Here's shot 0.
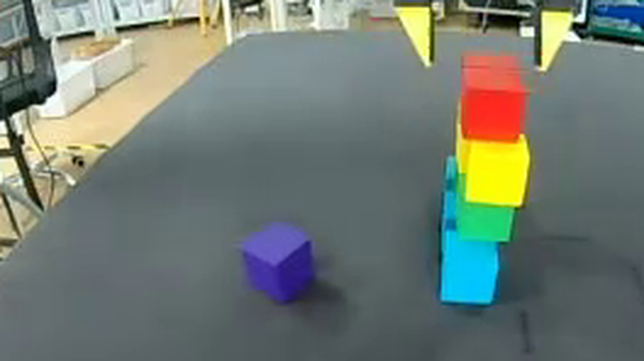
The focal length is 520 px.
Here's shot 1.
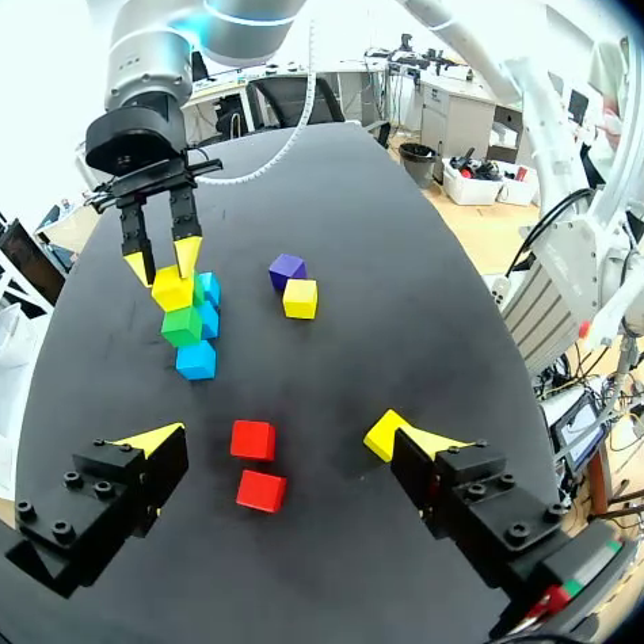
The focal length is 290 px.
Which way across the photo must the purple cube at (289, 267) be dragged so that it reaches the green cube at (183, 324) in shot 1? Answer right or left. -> left
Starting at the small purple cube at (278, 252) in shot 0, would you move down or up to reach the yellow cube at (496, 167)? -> up
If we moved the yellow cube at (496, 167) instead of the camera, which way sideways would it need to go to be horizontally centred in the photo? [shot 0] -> left
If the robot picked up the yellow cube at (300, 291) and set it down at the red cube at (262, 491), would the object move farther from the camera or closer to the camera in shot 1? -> closer
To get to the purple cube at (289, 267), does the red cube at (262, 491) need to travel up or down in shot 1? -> up
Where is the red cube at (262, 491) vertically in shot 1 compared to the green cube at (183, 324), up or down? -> down
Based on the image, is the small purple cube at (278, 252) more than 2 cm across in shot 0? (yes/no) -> yes
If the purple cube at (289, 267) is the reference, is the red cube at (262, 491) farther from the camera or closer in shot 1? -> closer
